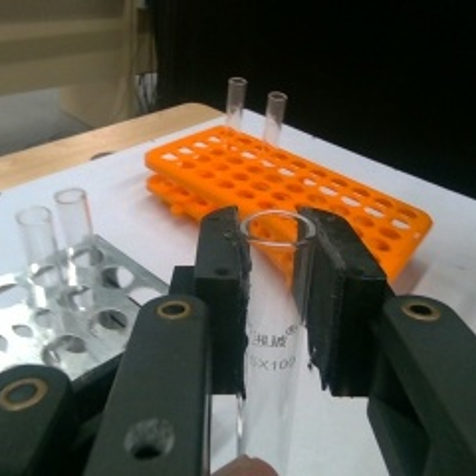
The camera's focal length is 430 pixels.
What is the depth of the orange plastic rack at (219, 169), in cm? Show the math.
Actual span: about 24.8 cm
Opposite edges: (148, 155), (421, 237)
Span in pixels = sqrt((421 - 148)^2 + (237 - 155)^2) = 285 px
Distance = focal length * actual span / span in pixels = 430 * 24.8 / 285 = 37.4 cm
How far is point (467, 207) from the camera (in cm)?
49.6
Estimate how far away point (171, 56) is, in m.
1.435
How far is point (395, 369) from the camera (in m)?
0.068
